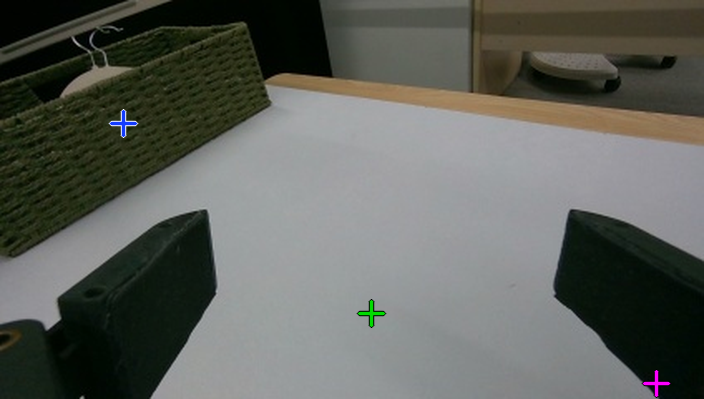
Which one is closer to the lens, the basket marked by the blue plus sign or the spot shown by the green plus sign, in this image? spot shown by the green plus sign
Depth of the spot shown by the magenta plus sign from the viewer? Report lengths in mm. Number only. 68
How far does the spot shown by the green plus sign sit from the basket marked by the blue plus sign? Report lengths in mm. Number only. 366
